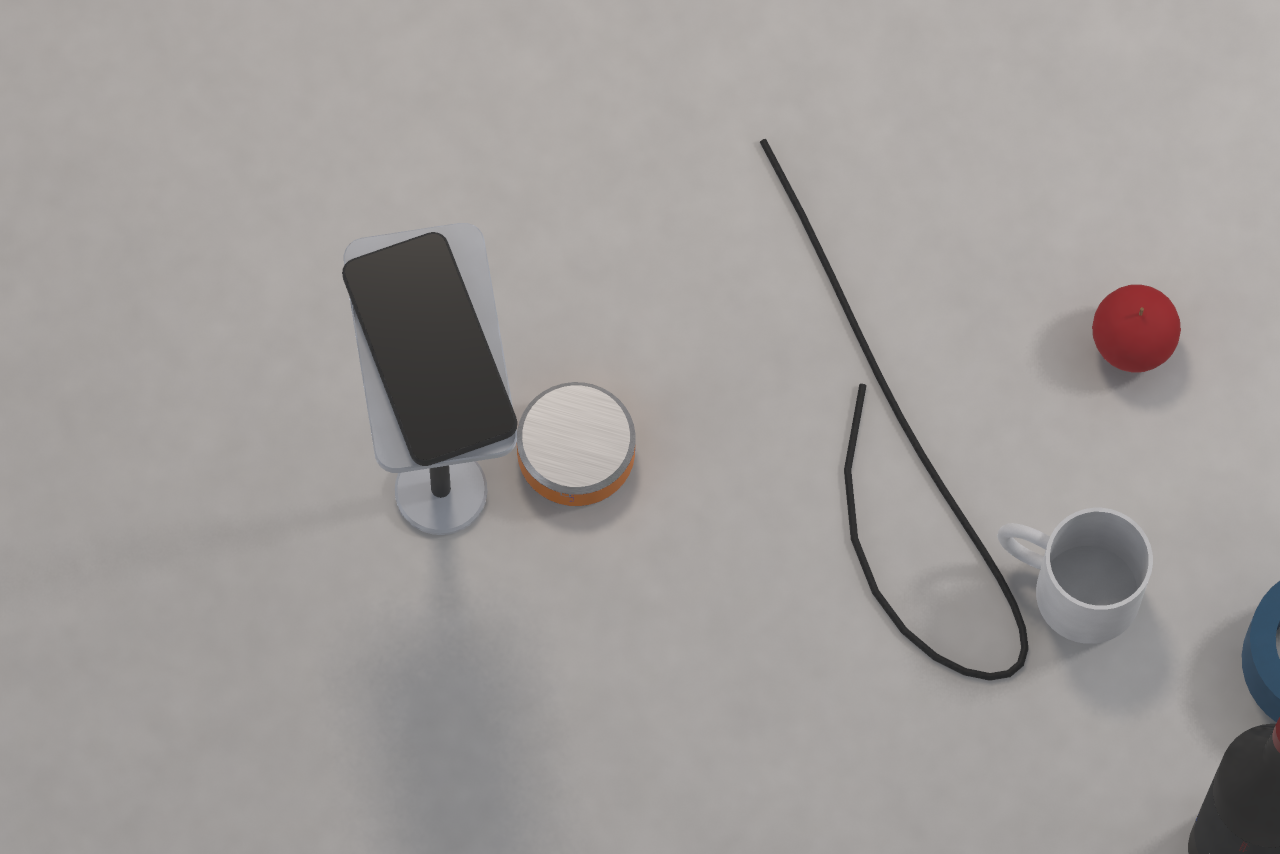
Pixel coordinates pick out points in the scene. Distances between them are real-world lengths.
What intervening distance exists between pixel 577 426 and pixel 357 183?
260 mm

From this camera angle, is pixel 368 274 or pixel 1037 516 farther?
pixel 1037 516

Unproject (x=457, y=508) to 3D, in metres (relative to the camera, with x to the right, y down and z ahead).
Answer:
(-0.130, 0.058, 3.670)

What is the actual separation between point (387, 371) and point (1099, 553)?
58.5 cm

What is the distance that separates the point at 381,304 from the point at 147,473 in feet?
1.176

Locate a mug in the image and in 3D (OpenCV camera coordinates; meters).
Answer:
(1087, 572), at (0.319, 0.104, 3.664)

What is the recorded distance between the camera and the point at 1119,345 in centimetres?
367.5

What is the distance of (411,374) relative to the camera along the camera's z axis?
3.382m

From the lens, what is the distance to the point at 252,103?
12.409ft

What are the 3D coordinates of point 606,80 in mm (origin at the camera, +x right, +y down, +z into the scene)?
(-25, -256, 3792)

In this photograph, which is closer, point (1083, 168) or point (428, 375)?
point (428, 375)

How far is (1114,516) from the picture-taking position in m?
3.602

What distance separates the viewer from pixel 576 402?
3.670 metres

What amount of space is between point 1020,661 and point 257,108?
0.696m

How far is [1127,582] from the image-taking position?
12.014 feet

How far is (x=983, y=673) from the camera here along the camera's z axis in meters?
3.636

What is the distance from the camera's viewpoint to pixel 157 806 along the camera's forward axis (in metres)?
3.603

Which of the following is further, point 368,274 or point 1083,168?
point 1083,168
